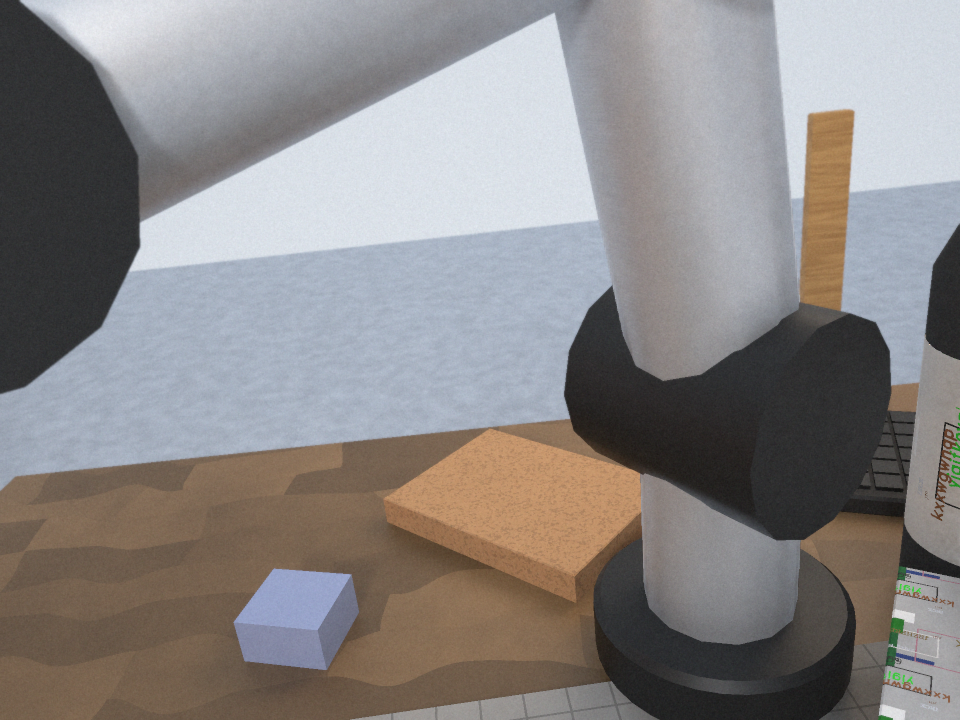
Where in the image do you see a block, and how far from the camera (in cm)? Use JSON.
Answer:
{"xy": [297, 618], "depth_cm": 44.2}

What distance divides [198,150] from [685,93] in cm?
15.8

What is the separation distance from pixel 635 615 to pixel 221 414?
2518 millimetres

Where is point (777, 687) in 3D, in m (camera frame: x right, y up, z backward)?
(0.133, -0.146, -0.355)

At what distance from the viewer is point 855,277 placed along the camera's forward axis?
332.5 cm

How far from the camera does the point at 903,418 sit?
1.954ft

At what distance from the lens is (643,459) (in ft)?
1.17

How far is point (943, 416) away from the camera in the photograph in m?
0.39

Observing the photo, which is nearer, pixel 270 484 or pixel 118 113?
pixel 118 113

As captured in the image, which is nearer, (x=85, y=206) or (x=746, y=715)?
(x=85, y=206)

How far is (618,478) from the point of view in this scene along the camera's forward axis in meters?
0.55

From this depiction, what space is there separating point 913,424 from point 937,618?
0.934ft

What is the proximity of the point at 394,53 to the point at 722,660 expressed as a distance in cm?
30.1

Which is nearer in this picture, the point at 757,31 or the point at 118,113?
the point at 118,113

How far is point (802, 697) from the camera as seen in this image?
1.181 feet

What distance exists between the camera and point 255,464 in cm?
67.4

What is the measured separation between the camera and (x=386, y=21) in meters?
0.21

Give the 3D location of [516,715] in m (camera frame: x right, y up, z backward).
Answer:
(0.018, -0.177, -0.397)
